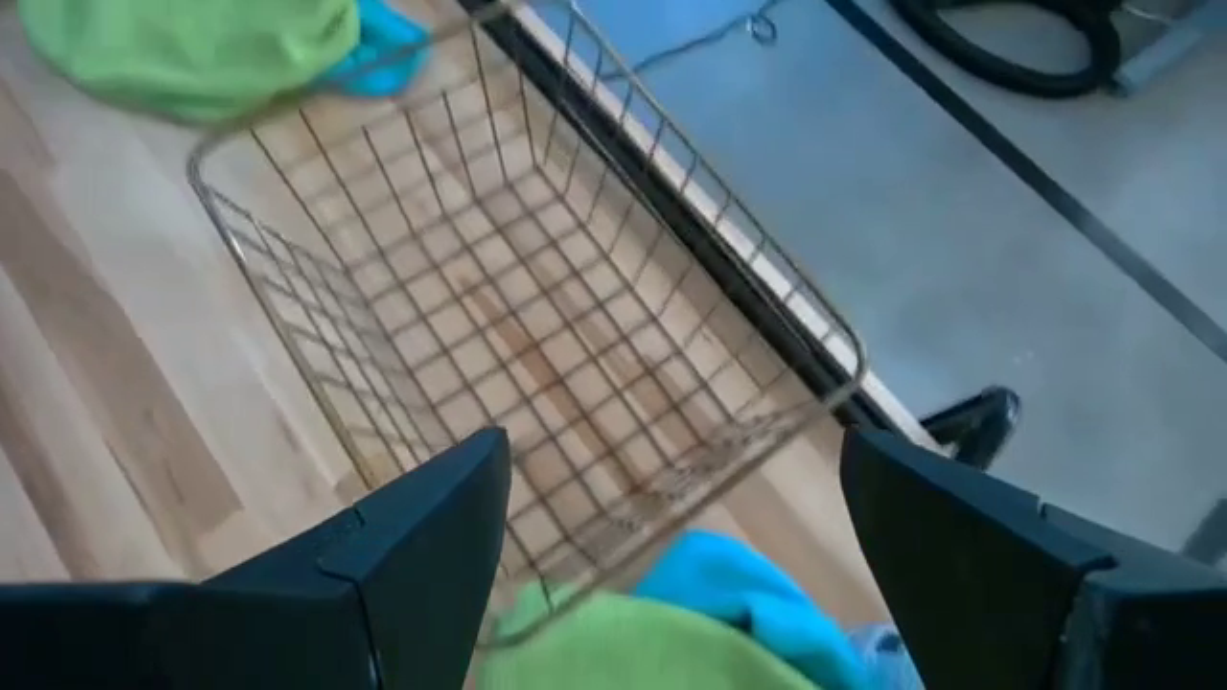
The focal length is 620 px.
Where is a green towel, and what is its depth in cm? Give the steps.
Position in the image: (185, 58)
Edges: (50, 61), (336, 61)
Size in the image = 336 − 50 = 286 px
Real size ≈ 19.5 cm
Distance = focal length × real size ÷ size in the image = 620 × 19.5 ÷ 286 = 42.3 cm
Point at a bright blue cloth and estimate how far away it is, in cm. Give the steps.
Position in the image: (714, 577)
Edges: (663, 556), (856, 651)
Size in the image = √((856 − 663)² + (651 − 556)²) = 215 px
Real size ≈ 11.1 cm
Distance = focal length × real size ÷ size in the image = 620 × 11.1 ÷ 215 = 32.0 cm
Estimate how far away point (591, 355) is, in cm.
41.3
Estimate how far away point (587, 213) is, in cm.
44.9
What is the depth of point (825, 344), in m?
0.413
